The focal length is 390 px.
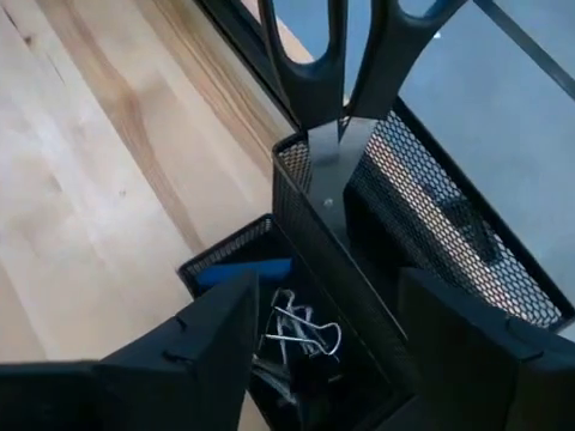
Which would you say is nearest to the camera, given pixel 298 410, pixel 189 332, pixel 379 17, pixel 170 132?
pixel 189 332

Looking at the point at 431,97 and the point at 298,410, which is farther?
the point at 431,97

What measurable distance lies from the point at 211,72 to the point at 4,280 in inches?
6.90

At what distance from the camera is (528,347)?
6.1 centimetres

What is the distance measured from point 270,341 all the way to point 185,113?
15.3 centimetres

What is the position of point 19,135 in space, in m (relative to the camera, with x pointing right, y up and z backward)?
(-0.164, 0.049, -0.239)

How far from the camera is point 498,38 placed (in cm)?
146.8

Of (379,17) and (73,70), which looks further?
(73,70)

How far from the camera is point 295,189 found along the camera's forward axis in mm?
147

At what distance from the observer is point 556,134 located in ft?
4.391

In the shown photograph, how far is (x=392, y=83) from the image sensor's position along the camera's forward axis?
132 millimetres

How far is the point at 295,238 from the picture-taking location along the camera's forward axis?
19.4 centimetres

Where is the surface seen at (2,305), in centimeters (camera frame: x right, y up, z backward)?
(-15.0, -4.8, -20.6)

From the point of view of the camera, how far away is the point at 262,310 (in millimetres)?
207

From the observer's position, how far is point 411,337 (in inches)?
3.75

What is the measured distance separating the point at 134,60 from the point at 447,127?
1251 millimetres
